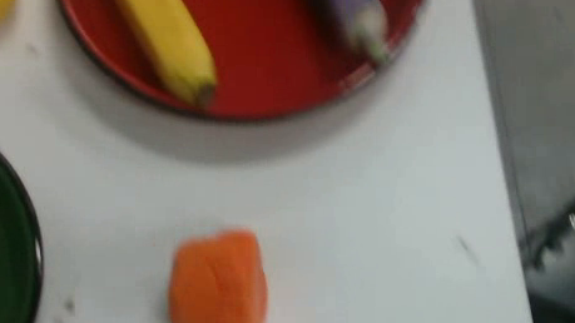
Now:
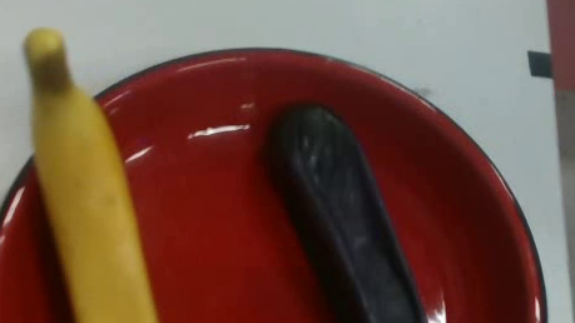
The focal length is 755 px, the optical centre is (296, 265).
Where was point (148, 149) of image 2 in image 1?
out of view
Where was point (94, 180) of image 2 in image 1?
out of view
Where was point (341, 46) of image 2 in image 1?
out of view
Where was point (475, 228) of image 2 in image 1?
out of view
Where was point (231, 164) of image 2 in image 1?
out of view
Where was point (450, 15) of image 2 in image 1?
out of view
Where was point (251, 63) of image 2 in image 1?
out of view
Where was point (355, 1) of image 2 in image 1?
out of view
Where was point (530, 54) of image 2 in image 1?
out of view
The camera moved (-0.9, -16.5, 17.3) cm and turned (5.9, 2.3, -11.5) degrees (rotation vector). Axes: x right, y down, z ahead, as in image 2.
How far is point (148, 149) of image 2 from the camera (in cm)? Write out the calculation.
Same point in image 1: out of view, so can't triangulate
Depth by eye: about 36.7 cm
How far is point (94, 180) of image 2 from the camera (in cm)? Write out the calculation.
Same point in image 1: out of view, so can't triangulate
Depth by eye: about 31.0 cm
